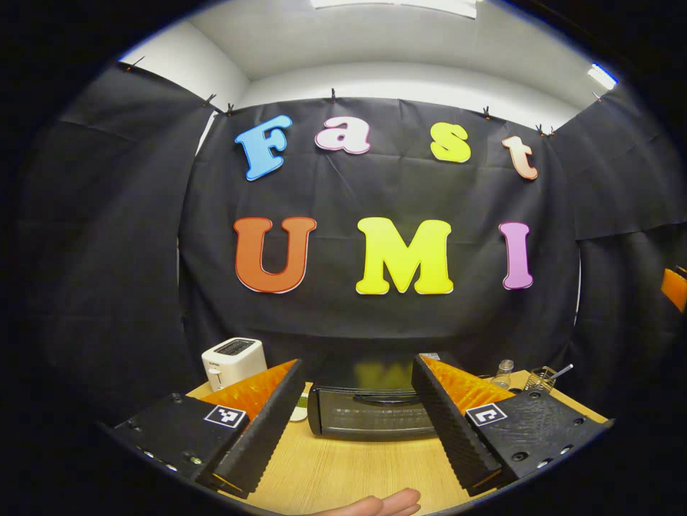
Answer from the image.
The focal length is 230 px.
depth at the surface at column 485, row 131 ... 77.2 cm
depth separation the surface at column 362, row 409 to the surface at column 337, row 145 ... 46.6 cm
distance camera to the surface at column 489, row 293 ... 67.5 cm
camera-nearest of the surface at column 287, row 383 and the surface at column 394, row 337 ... the surface at column 287, row 383
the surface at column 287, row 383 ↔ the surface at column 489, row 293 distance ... 78.9 cm
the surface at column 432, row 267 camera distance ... 73.3 cm
